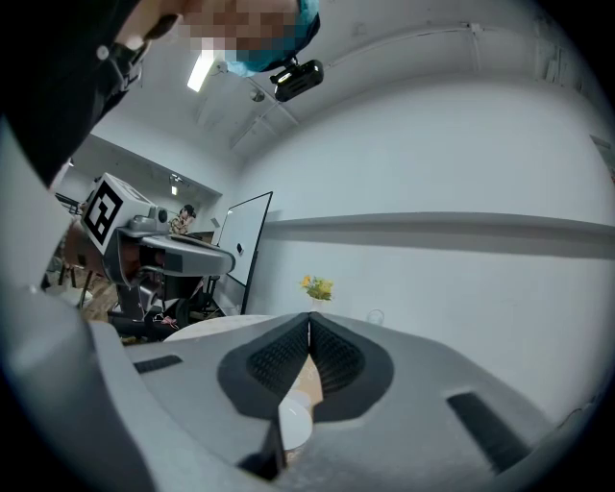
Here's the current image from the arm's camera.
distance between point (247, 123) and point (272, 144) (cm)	75
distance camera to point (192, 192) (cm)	469
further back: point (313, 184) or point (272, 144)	point (272, 144)
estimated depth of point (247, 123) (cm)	215
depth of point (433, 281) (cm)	62
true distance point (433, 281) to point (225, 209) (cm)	329
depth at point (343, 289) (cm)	95
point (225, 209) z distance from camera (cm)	271
